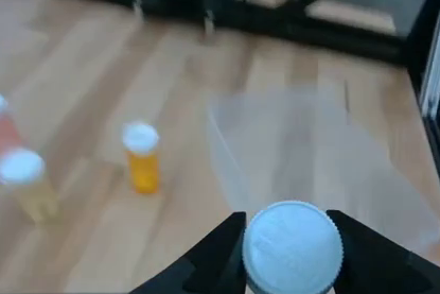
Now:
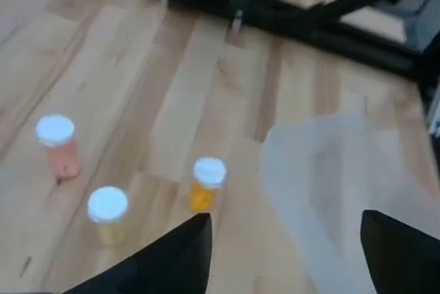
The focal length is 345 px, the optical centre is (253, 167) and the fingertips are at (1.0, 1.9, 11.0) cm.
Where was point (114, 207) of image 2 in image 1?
[25, 169]
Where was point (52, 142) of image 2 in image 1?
out of view
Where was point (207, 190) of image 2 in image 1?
[139, 159]
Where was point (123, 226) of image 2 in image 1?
[57, 202]
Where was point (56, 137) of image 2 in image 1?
out of view
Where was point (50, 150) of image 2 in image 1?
out of view
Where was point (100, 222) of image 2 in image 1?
[10, 184]
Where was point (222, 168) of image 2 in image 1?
[154, 134]
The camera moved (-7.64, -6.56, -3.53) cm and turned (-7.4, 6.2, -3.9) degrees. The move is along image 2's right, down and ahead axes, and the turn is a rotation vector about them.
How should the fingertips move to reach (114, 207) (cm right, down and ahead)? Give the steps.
In image 1: (25, 169)
Lens distortion: small
Corrected for the turn = (25, 169) rotated by (7.4, -6.2, 3.9) degrees = (-34, 104)
Parallax in x = -34 - 114 = -148 px
Pixels from centre = -34 - 253 = -287 px
Depth = (focal length * move right - pixels from centre * move ahead) / parallax = (345 * (-7.64) - (-287) * (-3.53)) / (-148) = (-2635.8 - 1013.11) / (-148) = -3648.91 / (-148) = 24.7 cm
Right of the camera = (x - centre x) * depth / focal length = (114 - 253) * 24.7 / 345 = -10.0 cm
Down from the camera = (y - centre y) * depth / focal length = (207 - 167) * 24.7 / 345 = 2.9 cm
From the fingertips = (right, down, depth) - fingertips = (-10.0, 2.9, 24.7) - (1.0, 1.9, 11.0) = (-11.0, 1.0, 13.7) cm
Is that point where the fingertips would close? no
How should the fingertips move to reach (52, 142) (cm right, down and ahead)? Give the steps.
In image 1: out of view, so can't triangulate
Estimated depth ≈ 26.0 cm
Right of the camera ≈ -15.3 cm
Down from the camera ≈ -1.9 cm
From the fingertips = (right, down, depth) - fingertips = (-15.3, -1.9, 26.0) - (1.0, 1.9, 11.0) = (-16.3, -3.8, 15.0) cm
Is that point where the fingertips would close? no
